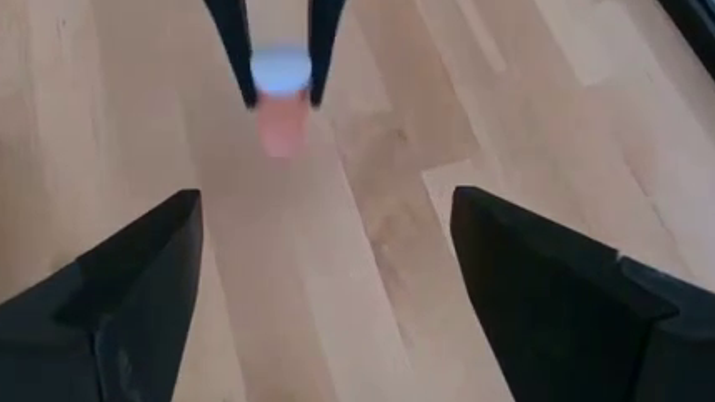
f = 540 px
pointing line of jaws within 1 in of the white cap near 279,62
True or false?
true
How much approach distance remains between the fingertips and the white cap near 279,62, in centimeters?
13.3 cm
